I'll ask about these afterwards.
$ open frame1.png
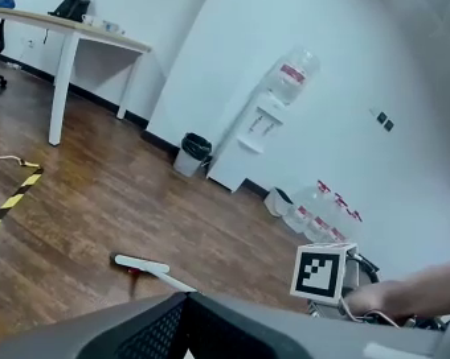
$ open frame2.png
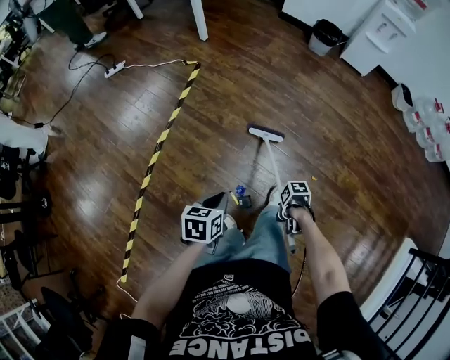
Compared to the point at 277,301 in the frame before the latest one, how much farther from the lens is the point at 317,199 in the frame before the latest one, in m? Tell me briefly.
Looks like 0.88 meters.
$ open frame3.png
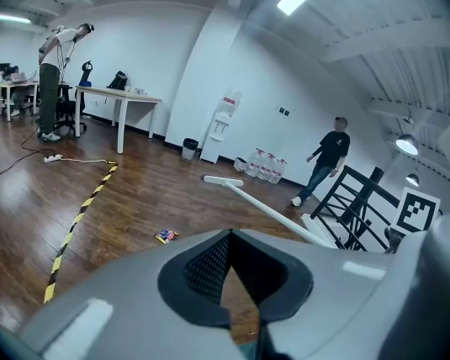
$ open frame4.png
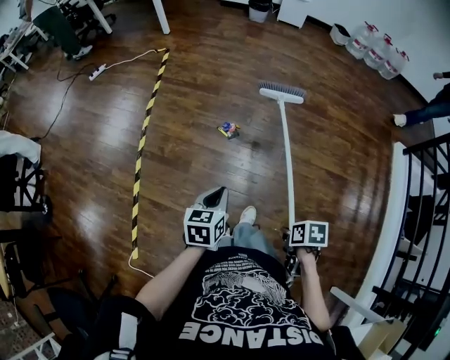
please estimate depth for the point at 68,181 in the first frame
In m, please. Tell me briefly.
Maybe 0.87 meters.
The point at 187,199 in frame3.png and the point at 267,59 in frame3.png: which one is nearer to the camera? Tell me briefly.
The point at 187,199 in frame3.png is in front.
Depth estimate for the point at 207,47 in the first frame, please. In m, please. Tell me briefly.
Its depth is about 1.42 meters.
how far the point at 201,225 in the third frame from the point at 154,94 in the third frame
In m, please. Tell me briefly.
Straight line: 2.32 meters.
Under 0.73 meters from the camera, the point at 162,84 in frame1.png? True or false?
false
